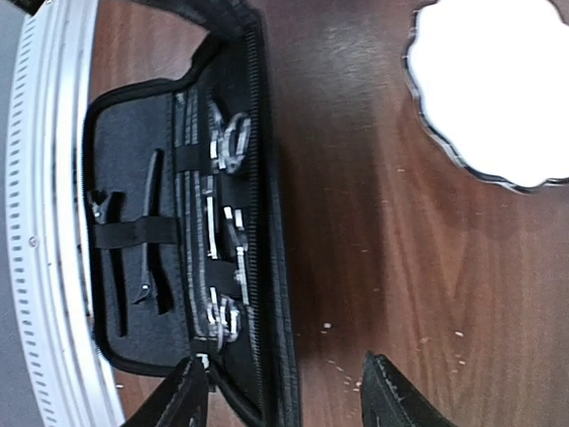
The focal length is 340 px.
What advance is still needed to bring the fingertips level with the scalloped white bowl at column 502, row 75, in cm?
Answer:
11.2 cm.
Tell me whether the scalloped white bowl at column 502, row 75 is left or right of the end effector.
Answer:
Right.
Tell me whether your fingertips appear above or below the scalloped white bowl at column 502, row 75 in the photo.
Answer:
Below.
